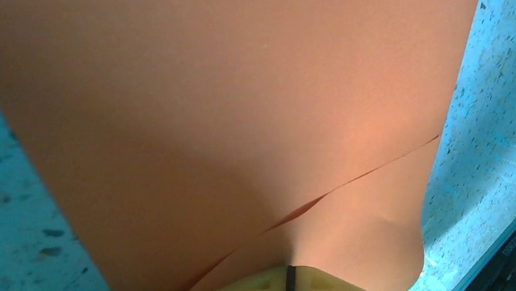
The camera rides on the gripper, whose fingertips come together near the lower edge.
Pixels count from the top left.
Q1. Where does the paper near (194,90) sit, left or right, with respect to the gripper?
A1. Left.

